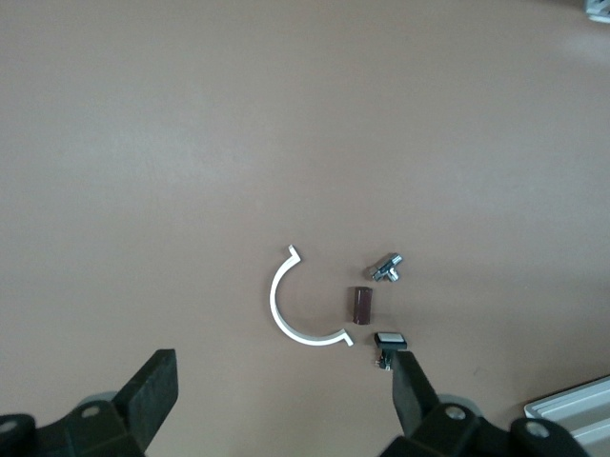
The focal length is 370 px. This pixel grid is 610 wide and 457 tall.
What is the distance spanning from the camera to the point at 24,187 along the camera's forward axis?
0.600m

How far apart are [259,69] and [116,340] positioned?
1.702ft

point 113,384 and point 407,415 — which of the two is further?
point 113,384

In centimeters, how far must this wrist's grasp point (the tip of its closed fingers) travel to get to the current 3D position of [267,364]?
51.6

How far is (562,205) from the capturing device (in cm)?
65.7

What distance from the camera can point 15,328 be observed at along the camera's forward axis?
0.617 metres

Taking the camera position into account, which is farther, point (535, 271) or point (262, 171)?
point (535, 271)

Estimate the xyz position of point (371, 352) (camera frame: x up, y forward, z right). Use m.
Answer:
(-0.214, 0.657, 0.113)

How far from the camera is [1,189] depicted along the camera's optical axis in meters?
0.598

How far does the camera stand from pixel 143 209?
614 millimetres

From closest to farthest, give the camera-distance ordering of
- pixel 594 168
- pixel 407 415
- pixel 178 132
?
pixel 407 415
pixel 178 132
pixel 594 168

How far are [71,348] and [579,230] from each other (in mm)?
919

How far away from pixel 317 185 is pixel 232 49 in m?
0.263

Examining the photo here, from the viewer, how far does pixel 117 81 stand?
595 mm

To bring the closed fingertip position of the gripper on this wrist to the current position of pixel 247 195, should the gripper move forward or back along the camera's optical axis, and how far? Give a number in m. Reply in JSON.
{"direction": "forward", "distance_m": 0.458}

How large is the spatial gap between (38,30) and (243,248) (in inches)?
18.57

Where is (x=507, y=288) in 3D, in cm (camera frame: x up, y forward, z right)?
(-10.0, 66.4, 36.1)

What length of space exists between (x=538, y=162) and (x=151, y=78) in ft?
2.224

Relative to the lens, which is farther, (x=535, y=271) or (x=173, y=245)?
(x=535, y=271)

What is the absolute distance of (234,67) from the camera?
0.604 metres

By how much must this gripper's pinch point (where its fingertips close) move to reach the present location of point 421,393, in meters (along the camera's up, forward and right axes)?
(0.011, -0.047, 0.047)

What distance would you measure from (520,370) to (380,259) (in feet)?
1.120

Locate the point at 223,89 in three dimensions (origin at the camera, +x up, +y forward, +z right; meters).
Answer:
(0.235, 0.606, -0.139)

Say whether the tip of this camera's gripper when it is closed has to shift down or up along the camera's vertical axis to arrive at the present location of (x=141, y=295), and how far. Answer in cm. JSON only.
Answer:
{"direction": "down", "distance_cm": 4.5}

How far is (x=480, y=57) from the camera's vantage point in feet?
2.057

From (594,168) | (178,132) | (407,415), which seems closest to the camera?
(407,415)

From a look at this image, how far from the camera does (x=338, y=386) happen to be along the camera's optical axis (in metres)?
0.658
